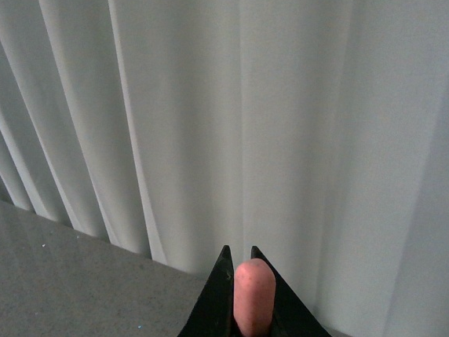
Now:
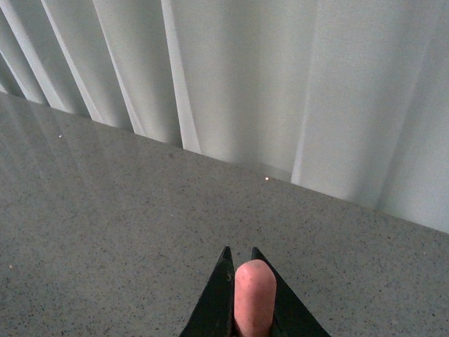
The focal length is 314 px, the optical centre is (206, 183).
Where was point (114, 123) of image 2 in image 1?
[93, 233]
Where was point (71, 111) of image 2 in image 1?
[55, 219]
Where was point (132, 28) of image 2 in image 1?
[110, 169]
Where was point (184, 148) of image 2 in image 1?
[153, 259]
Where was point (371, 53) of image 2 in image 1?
[282, 209]
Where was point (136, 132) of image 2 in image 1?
[112, 242]
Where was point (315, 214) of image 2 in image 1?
hidden
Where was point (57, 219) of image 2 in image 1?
[36, 333]
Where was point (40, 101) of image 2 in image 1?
[27, 208]
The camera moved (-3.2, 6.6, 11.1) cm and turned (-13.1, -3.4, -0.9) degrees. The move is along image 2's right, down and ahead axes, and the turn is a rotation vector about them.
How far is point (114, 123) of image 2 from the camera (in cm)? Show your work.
Same point in image 1: (93, 233)
Lens distortion: small
Corrected for the turn = (93, 233) rotated by (13.1, 3.4, 0.9) degrees = (114, 159)
Parallax in y = 159 - 123 = 36 px
Pixels from centre = 159 - 183 = -24 px
Depth = (focal length * move down - pixels from centre * move ahead) / parallax = (314 * 6.6 - (-24) * 11.1) / 36 = (2072.4 - (-266.4)) / 36 = 2338.8 / 36 = 65.0 cm
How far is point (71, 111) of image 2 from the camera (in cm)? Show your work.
Same point in image 1: (55, 219)
Lens distortion: small
Corrected for the turn = (55, 219) rotated by (13.1, 3.4, 0.9) degrees = (77, 145)
Parallax in y = 145 - 111 = 34 px
Pixels from centre = 145 - 183 = -38 px
Depth = (focal length * move down - pixels from centre * move ahead) / parallax = (314 * 6.6 - (-38) * 11.1) / 34 = (2072.4 - (-421.8)) / 34 = 2494.2 / 34 = 73.4 cm
